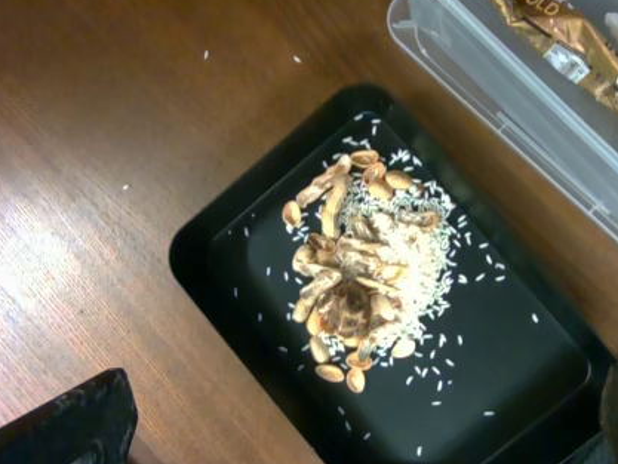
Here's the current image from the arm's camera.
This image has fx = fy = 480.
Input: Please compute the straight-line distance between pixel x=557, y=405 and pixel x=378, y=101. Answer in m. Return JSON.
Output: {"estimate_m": 0.251}
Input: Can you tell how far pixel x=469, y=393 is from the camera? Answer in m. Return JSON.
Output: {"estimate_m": 0.335}
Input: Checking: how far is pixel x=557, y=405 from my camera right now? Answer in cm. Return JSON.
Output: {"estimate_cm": 32.1}
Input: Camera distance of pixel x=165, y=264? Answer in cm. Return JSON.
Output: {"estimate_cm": 38.0}
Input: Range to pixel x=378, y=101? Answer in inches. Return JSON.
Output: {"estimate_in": 13.3}
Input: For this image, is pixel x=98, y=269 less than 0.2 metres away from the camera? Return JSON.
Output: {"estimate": false}
